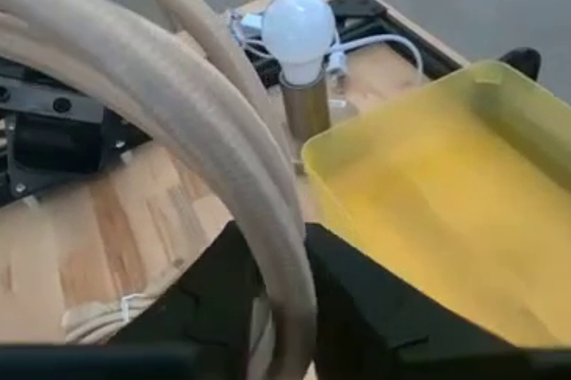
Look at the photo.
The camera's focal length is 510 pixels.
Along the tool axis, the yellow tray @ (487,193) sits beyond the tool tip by 27.4 centimeters.
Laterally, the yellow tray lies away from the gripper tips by 19.2 centimeters right.
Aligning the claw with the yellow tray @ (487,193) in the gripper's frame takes 19.2 centimeters right and 11.3 centimeters down.
